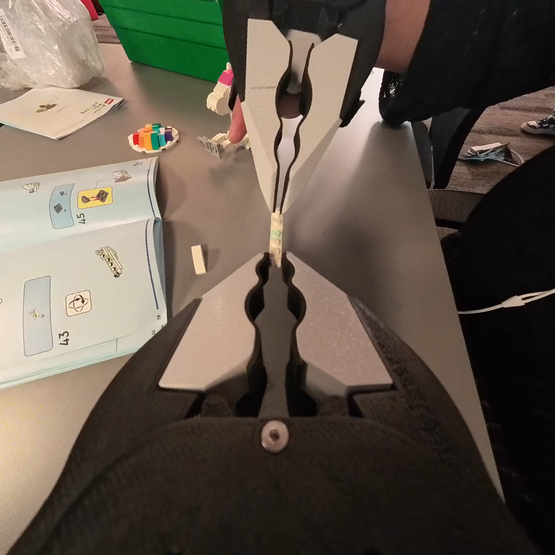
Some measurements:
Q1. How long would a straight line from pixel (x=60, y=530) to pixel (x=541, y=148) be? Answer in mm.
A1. It comes to 2874 millimeters.

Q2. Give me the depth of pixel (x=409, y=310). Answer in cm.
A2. Looks like 18.1 centimeters.

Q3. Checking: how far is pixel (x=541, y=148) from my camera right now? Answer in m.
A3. It's 1.775 meters away.

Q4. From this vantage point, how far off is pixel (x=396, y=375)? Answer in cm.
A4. That's 6.7 centimeters.

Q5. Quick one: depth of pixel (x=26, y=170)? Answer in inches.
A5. It's 11.0 inches away.

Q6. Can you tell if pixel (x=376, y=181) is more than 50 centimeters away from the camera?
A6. no

